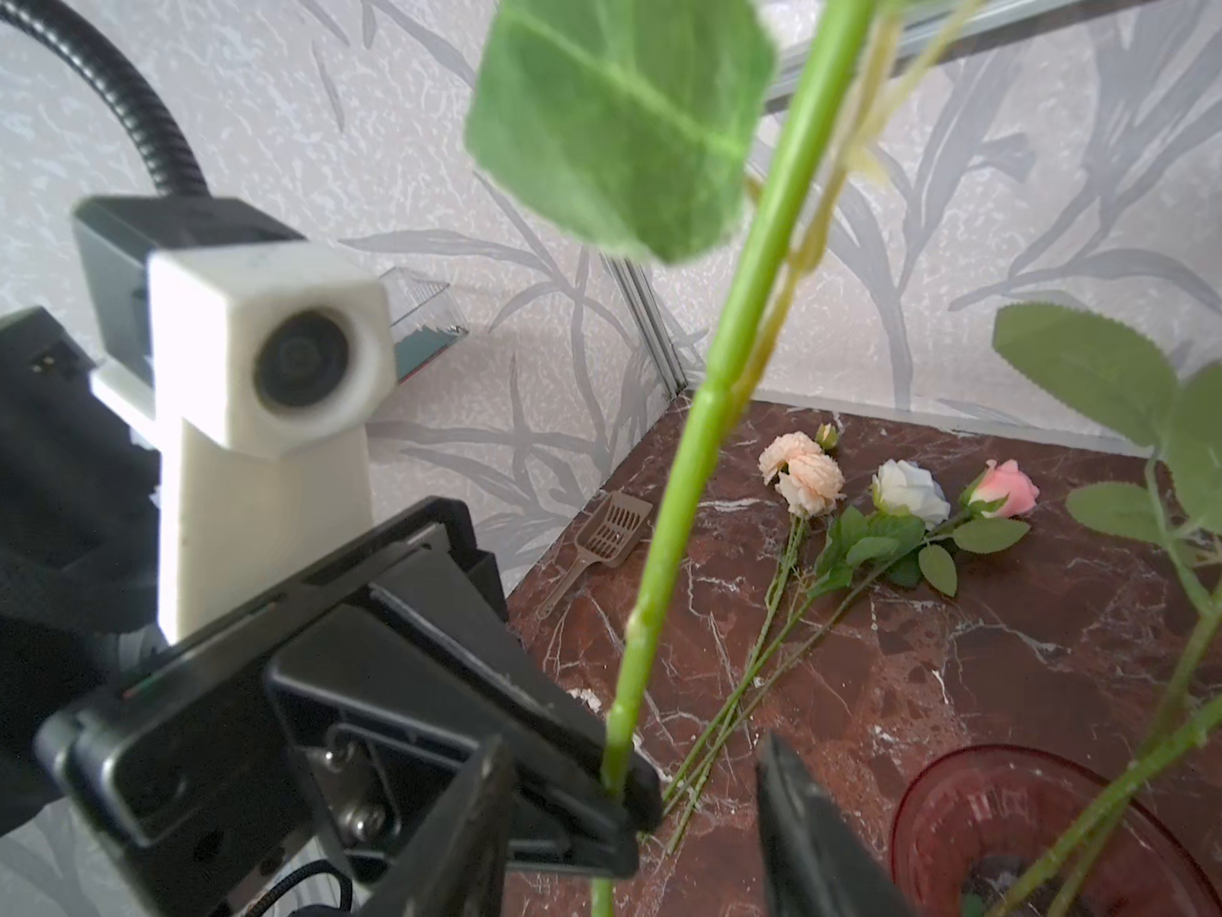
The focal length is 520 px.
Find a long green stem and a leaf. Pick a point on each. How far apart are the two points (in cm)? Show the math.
Long green stem: at (775, 224), depth ≈ 5.9 cm
Leaf: at (1091, 361), depth ≈ 18.5 cm
Gap across the image ≈ 15.0 cm
Depth gap = 18.5 − 5.9 = 12.6 cm
Straight-line distance = √(gap across the image² + depth gap²) = √(15.0² + 12.6²) = 19.6 cm
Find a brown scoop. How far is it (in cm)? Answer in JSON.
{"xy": [612, 529], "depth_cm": 72.8}
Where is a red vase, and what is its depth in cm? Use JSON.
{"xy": [994, 800], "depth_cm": 22.0}
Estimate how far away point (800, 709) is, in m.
0.469
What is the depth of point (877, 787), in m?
0.406
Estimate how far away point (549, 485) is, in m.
0.833
